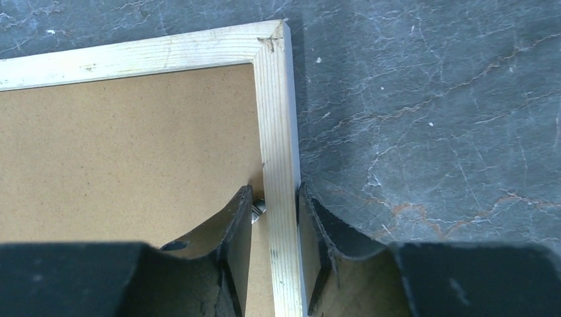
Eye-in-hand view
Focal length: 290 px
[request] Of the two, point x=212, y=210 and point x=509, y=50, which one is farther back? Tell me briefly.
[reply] Between point x=509, y=50 and point x=212, y=210, the one that lies farther from the camera is point x=212, y=210.
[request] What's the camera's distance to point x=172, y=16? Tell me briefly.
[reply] Relative to the camera, point x=172, y=16 sits at a depth of 6.0 in.
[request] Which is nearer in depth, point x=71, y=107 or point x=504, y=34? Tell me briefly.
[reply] Depth-wise, of point x=71, y=107 and point x=504, y=34, the nearer is point x=504, y=34.
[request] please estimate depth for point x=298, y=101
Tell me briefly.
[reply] The depth of point x=298, y=101 is 5.8 in.
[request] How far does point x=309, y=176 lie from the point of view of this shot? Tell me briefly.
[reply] Point x=309, y=176 is at a depth of 6.1 in.
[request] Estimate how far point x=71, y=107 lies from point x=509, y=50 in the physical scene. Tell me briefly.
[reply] The estimated distance from point x=71, y=107 to point x=509, y=50 is 9.0 in.
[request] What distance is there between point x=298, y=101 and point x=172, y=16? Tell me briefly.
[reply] The distance separating point x=298, y=101 and point x=172, y=16 is roughly 3.2 in.
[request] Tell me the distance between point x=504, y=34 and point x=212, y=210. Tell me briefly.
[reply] The direct distance between point x=504, y=34 and point x=212, y=210 works out to 6.5 in.
